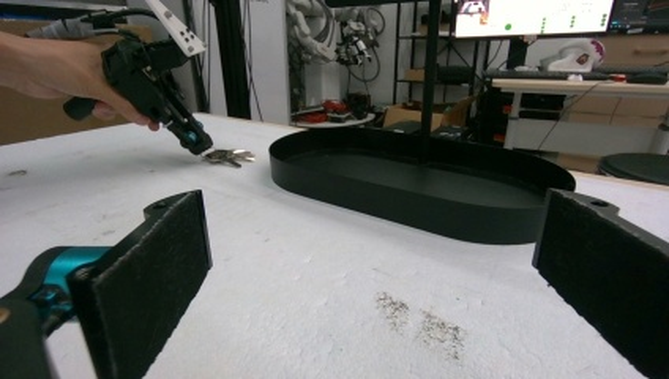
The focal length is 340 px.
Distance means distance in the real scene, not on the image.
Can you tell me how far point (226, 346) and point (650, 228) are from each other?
1.024 feet

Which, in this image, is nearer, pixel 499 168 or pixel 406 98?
pixel 499 168

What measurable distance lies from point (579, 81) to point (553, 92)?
0.129 metres

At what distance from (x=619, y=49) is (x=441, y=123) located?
102.6 centimetres

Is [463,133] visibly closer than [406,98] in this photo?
Yes

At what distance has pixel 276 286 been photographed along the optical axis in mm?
208

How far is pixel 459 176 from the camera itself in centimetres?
36.6

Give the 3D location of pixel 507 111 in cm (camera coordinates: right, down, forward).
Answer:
(120.1, -53.8, 237.1)

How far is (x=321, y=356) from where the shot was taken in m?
0.162

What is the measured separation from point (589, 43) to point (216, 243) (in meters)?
1.803

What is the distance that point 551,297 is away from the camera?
7.63 inches

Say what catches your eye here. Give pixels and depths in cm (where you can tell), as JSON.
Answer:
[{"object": "keys", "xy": [226, 157], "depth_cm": 43.4}, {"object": "tray", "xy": [418, 185]}]

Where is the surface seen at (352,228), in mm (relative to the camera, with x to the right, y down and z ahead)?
(14, 31, 271)

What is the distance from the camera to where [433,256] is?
23.3 centimetres

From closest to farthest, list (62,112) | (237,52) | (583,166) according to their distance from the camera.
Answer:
(237,52)
(62,112)
(583,166)

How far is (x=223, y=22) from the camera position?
4.472ft

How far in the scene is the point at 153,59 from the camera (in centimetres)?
35.2

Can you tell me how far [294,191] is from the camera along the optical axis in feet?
1.088
